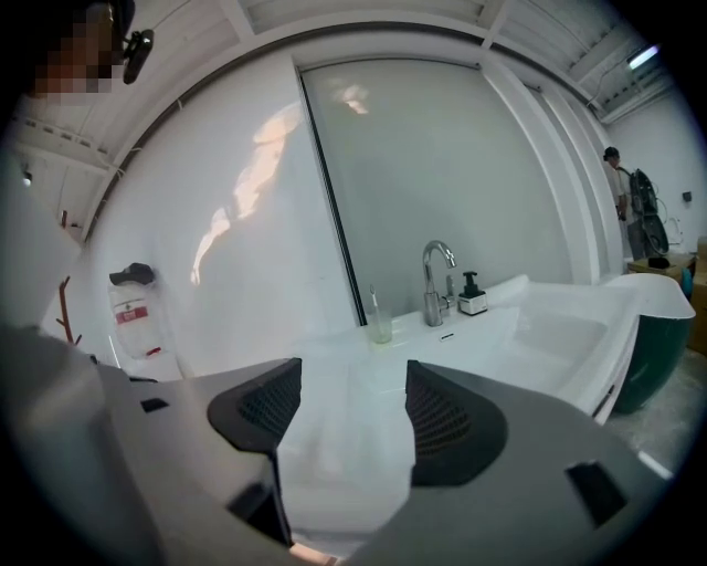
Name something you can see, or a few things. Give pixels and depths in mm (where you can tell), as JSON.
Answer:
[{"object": "soap bottle", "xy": [473, 295], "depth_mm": 473}, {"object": "cup", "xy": [382, 326], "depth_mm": 484}, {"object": "person", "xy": [625, 200]}]

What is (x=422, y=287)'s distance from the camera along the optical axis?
71.5 centimetres

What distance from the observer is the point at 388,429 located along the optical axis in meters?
0.22

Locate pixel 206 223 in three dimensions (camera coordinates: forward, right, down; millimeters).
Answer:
(595, -678, -257)

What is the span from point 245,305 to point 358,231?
0.57 meters

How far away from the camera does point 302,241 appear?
1.878ft

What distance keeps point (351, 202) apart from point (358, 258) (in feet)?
0.84

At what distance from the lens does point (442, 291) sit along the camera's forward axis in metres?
0.71

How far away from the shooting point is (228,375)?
52mm

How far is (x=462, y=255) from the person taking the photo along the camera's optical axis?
71.3cm

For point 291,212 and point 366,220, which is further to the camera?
point 366,220

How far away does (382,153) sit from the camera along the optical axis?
71.2cm

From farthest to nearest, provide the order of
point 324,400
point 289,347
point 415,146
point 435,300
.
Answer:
point 415,146 > point 289,347 > point 435,300 > point 324,400

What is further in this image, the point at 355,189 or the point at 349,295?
the point at 355,189

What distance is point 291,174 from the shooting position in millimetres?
568

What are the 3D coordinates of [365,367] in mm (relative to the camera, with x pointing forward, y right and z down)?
(416, 30, 235)

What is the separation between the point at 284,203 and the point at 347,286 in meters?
0.39

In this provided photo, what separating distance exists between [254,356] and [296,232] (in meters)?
0.53
